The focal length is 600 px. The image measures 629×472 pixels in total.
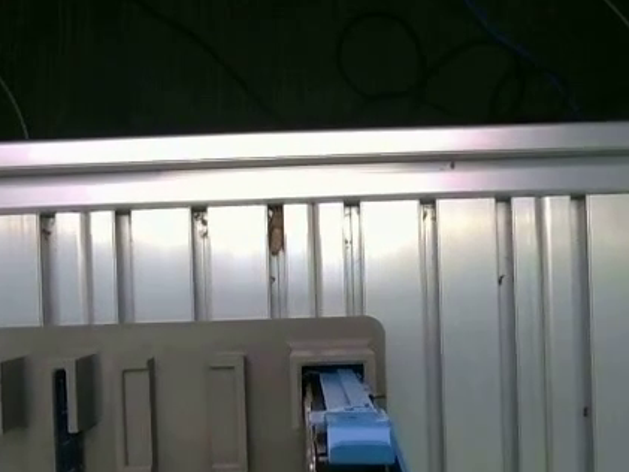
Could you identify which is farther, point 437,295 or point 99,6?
point 99,6

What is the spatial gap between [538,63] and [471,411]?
3.324 ft

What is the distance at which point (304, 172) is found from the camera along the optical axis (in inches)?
12.24

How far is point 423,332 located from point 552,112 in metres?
0.979

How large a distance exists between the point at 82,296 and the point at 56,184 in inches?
2.36

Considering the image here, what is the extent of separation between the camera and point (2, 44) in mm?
1158

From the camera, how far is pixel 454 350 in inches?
11.96

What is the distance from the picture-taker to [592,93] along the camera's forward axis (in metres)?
1.155

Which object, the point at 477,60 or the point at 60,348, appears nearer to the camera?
the point at 60,348

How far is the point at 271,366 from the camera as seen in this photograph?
0.293 meters

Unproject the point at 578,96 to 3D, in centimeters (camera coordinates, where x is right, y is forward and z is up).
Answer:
(50.6, 115.4, 26.6)

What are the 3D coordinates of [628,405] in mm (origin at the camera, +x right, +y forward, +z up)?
(164, 301, -88)

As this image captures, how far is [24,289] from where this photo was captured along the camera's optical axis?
0.999 feet

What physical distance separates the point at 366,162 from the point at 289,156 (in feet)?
0.132

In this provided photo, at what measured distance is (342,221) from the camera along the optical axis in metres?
0.310

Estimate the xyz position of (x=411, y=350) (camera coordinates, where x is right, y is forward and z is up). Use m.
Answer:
(0.050, 0.303, -0.059)

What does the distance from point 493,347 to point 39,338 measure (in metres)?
0.232

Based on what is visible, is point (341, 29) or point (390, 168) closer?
point (390, 168)

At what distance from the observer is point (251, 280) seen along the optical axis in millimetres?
305

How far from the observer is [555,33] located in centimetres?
115.9

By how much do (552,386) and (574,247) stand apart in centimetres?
7.4
